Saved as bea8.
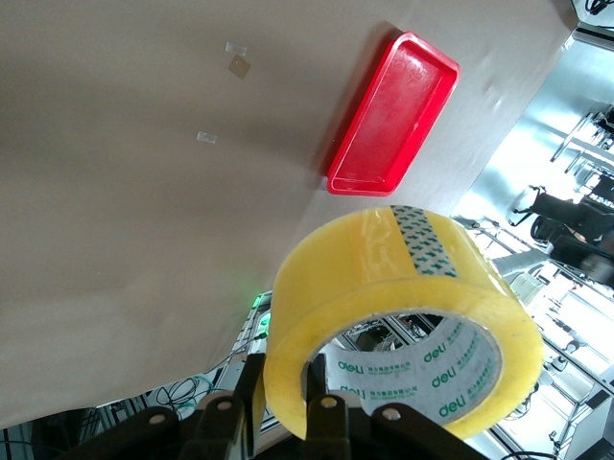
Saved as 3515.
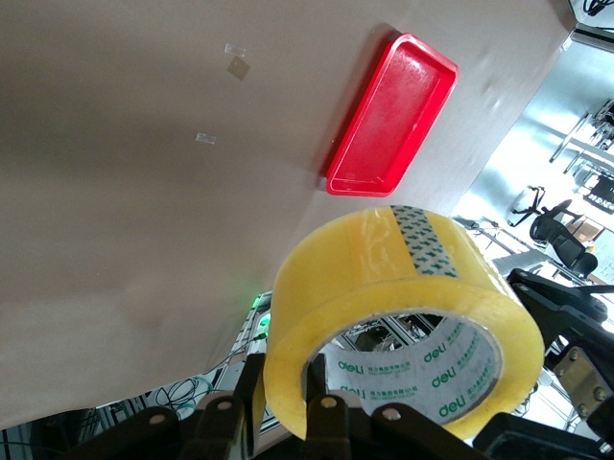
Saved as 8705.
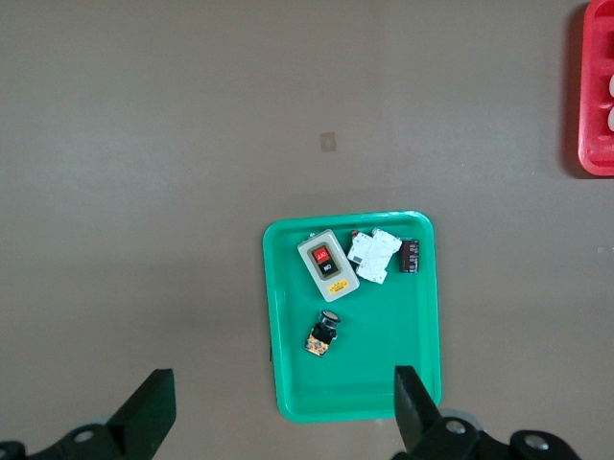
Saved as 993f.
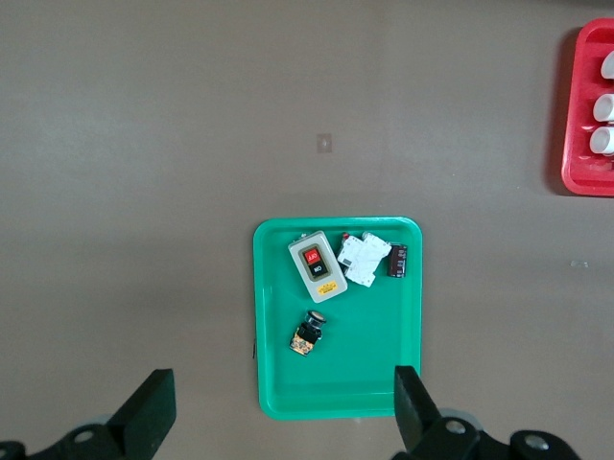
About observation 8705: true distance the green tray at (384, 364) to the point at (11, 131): 72 cm
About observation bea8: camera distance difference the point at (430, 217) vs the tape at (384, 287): 3 cm
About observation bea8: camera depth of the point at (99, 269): 59 cm
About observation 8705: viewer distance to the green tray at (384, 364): 61 cm
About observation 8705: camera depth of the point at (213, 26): 58 cm
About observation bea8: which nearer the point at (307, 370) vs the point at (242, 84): the point at (307, 370)
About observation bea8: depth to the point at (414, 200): 116 cm
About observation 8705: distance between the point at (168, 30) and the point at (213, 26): 7 cm
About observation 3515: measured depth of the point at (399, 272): 12 cm
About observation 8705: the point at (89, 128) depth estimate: 60 cm
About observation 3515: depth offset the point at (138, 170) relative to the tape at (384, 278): 41 cm
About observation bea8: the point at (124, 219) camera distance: 56 cm
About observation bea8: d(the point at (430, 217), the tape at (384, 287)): 5 cm
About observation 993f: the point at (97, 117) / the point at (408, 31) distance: 50 cm
